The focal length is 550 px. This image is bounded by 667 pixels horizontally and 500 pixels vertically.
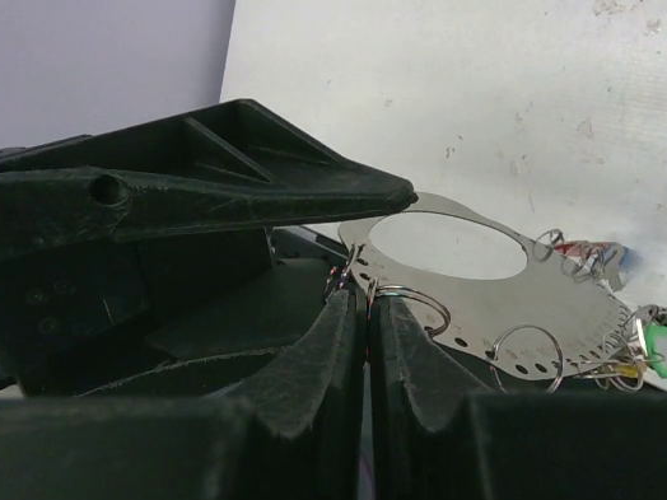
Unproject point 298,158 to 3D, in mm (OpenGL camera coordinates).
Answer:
(-11, 30, -183)

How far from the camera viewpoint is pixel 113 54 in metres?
0.618

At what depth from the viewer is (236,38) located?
0.670 metres

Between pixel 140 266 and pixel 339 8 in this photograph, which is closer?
pixel 140 266

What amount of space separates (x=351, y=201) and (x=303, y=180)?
0.071ft

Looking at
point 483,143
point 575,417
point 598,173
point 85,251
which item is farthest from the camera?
point 483,143

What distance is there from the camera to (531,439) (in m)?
0.032

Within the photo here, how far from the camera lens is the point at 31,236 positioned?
0.146 meters

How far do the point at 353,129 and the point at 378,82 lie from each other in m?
0.051

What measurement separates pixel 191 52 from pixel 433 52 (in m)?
0.345

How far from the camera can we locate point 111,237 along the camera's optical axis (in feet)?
0.497

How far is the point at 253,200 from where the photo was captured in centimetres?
15.1

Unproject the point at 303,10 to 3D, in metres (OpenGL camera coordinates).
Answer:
(-0.031, 0.251, -0.575)

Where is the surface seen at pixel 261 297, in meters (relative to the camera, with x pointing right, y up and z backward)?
(-0.024, -0.016, -0.192)

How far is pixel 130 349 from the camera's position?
0.176 m

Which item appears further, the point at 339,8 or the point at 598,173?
the point at 339,8

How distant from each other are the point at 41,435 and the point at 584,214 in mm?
377

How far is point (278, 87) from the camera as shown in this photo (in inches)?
23.97

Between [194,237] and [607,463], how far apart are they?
175 mm

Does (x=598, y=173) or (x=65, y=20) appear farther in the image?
(x=65, y=20)

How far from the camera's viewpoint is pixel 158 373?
0.558 ft

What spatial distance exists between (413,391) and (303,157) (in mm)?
116

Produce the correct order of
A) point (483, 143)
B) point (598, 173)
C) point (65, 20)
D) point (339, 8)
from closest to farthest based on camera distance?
1. point (598, 173)
2. point (483, 143)
3. point (339, 8)
4. point (65, 20)
